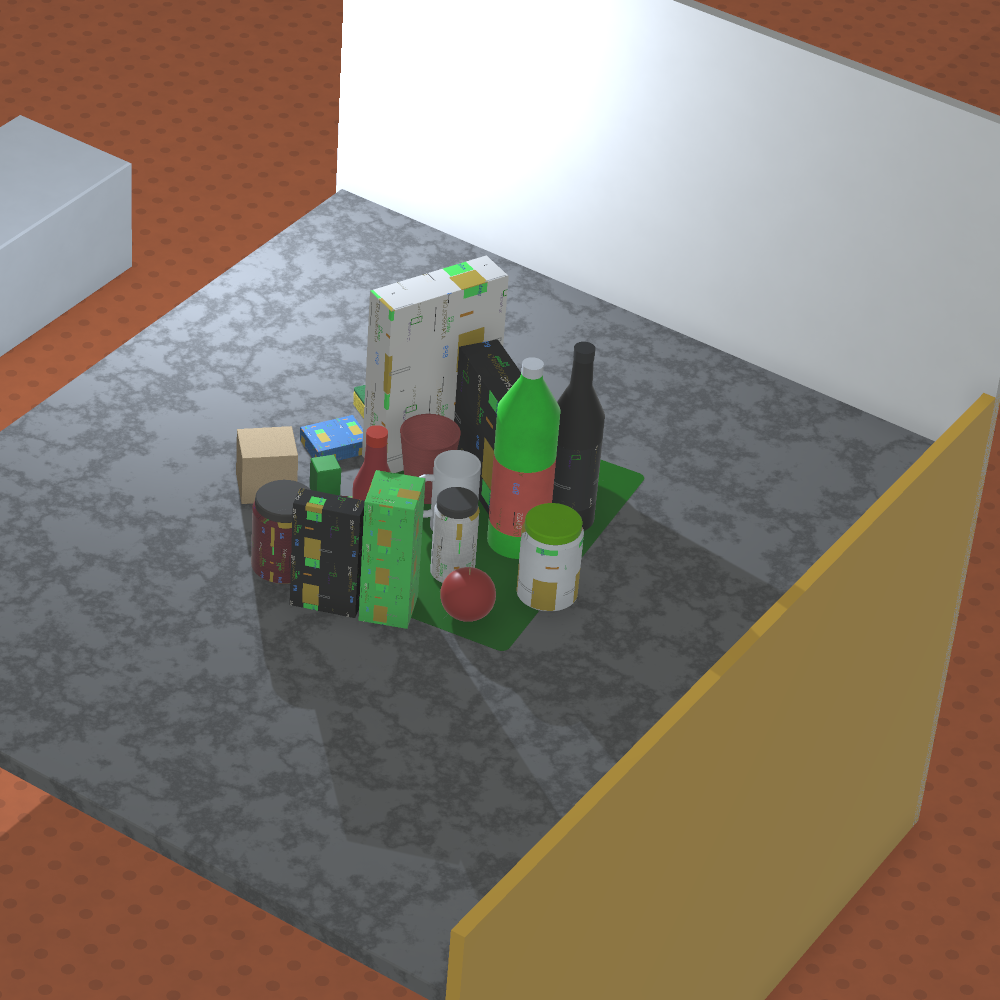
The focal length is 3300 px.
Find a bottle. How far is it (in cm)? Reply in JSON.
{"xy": [579, 439], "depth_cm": 465.4}
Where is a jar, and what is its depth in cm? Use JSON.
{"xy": [273, 530], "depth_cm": 456.1}
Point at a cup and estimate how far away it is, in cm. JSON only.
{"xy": [426, 444], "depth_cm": 480.5}
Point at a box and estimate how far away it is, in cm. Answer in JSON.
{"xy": [333, 438], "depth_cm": 485.9}
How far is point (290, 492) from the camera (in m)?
4.588
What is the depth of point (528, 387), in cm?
455.1
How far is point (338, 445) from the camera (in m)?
4.846
